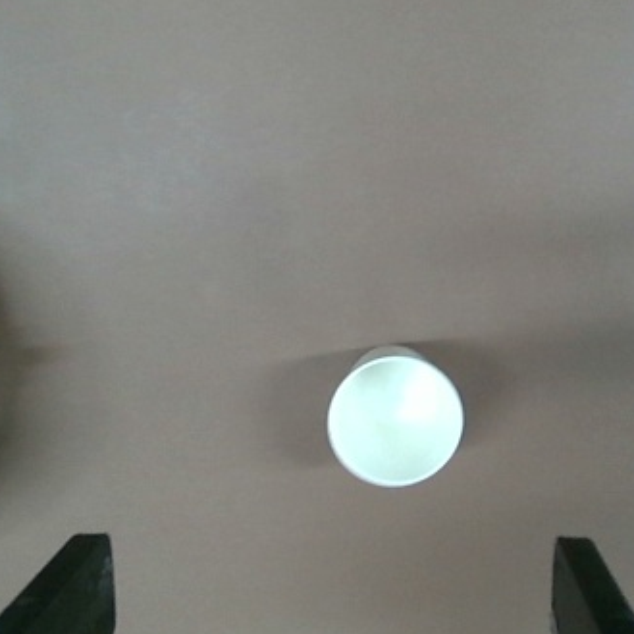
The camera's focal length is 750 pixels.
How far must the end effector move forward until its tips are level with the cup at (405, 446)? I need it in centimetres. 29 cm
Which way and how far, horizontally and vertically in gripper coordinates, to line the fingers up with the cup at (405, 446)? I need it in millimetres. right by 25 mm, then down by 54 mm
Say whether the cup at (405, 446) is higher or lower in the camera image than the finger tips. higher
